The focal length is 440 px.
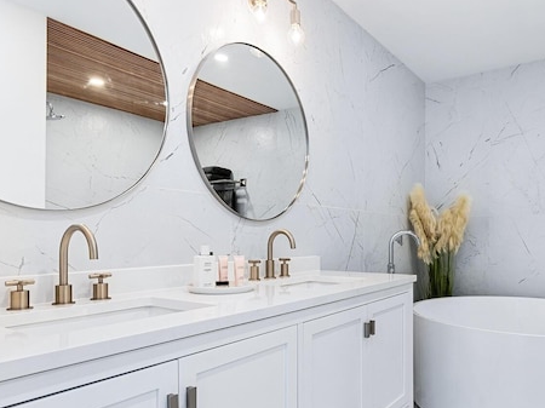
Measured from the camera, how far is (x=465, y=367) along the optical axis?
2.14 meters

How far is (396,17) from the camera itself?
2679 millimetres

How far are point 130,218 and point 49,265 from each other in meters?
0.28

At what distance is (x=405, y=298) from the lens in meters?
1.87

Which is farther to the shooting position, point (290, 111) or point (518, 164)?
point (518, 164)

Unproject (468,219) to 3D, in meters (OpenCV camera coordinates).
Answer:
(1.51, 0.12, 3.29)

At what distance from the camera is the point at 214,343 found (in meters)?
0.98

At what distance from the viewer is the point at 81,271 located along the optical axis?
1.31 metres

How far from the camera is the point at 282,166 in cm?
207

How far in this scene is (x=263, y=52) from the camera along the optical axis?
201 cm

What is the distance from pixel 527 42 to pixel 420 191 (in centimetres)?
122

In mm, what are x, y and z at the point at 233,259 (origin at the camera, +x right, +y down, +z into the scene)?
(-135, 198, 1561)

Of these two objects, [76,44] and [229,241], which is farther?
[229,241]

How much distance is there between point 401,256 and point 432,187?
82 cm

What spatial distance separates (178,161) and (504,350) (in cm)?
175

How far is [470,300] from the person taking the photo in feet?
10.1

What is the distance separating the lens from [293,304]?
46.9 inches

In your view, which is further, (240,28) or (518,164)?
(518,164)

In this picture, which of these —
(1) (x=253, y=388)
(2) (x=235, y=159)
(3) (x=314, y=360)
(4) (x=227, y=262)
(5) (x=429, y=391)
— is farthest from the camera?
(5) (x=429, y=391)

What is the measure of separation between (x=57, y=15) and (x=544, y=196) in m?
3.19

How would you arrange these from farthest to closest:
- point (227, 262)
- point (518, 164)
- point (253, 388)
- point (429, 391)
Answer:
point (518, 164) → point (429, 391) → point (227, 262) → point (253, 388)

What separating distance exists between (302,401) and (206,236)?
0.72 metres

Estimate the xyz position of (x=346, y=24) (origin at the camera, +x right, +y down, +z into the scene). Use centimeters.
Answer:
(44, -104, 265)
